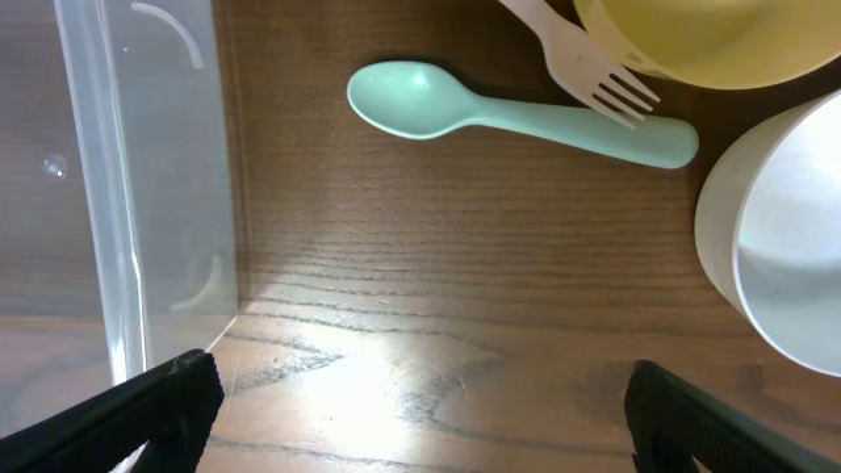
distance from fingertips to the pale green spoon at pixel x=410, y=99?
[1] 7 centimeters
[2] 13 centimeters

[2]

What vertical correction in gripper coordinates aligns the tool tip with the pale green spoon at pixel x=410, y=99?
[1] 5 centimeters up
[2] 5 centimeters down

[1]

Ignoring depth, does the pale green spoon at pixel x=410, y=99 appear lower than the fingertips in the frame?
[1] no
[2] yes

[1]

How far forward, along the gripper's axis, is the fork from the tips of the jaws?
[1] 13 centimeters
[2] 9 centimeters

[1]

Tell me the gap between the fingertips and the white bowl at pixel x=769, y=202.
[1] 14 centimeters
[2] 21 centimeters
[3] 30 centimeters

[2]

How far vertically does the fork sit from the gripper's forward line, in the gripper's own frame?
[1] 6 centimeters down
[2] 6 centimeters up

[2]

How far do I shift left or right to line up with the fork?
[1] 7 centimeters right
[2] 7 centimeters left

[1]

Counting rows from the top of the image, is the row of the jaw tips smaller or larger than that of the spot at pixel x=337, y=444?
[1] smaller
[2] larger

[1]

